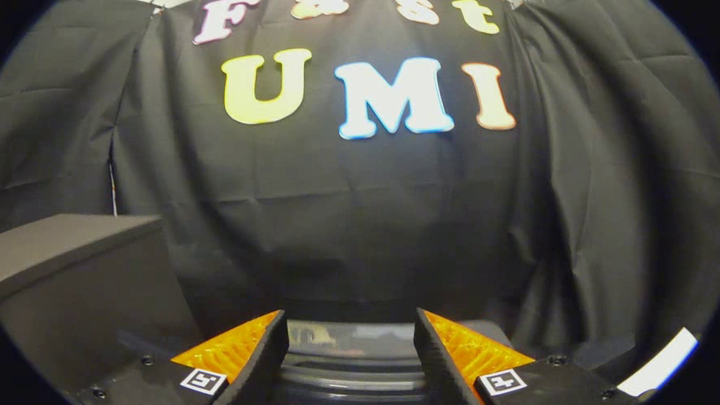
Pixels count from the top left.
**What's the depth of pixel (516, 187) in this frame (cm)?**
about 84.5 centimetres

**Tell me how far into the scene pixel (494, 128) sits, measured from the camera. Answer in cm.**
about 82.6 centimetres

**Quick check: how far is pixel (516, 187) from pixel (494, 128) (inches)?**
about 9.9 inches

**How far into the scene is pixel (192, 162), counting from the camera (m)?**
about 0.784 metres

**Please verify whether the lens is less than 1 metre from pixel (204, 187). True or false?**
true

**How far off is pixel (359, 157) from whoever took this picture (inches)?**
about 31.9 inches

